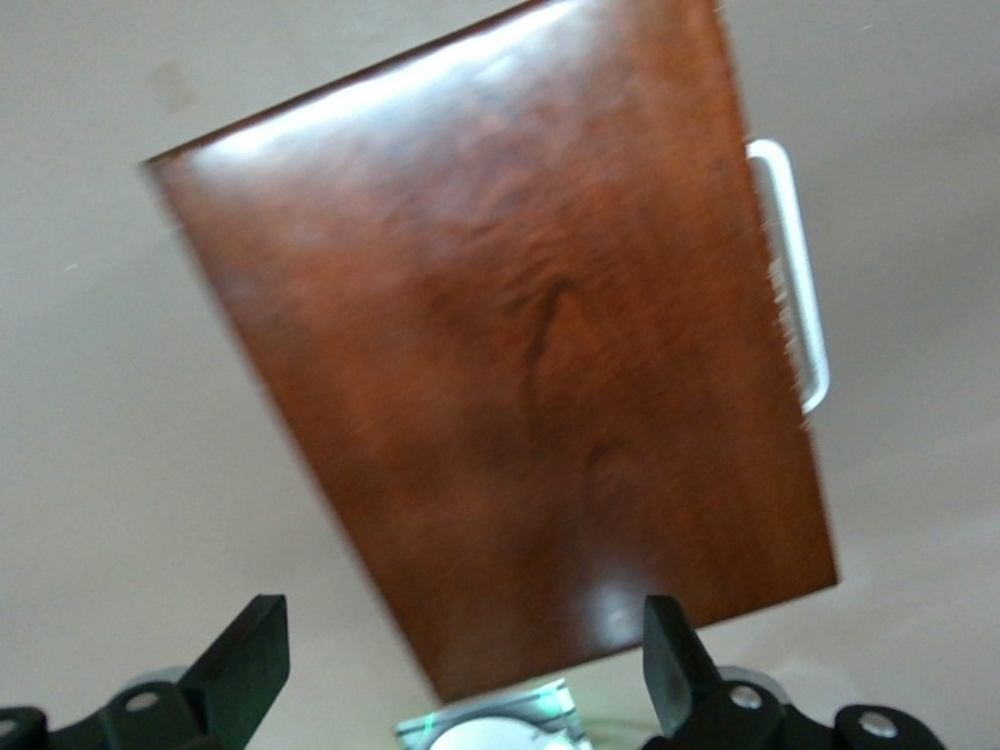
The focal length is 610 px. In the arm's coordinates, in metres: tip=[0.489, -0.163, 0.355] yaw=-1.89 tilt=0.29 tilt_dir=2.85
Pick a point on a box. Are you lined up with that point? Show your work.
Box: at (516, 360)
Going straight down, the gripper lands at: (480, 396)
Gap right in the image ≈ 0.018 m
Gap up in the image ≈ 0.019 m
Image right, in the arm's axes = (cos(yaw), sin(yaw)) = (cos(-1.89), sin(-1.89)) = (-0.314, -0.949)
Image up, in the arm's axes = (-sin(yaw), cos(yaw)) = (0.949, -0.314)
Move = gap right × image right + gap up × image up = 0.018 × (-0.314, -0.949) + 0.019 × (0.949, -0.314) = (0.012, -0.023) m
Goal = tip + move = (0.489, -0.163) + (0.012, -0.023) = (0.501, -0.186) m
Length of the move = √(0.012² + (-0.023)²) = 0.026 m
Lined up (within 0.02 m)? 0.026 ≥ 0.02, so no
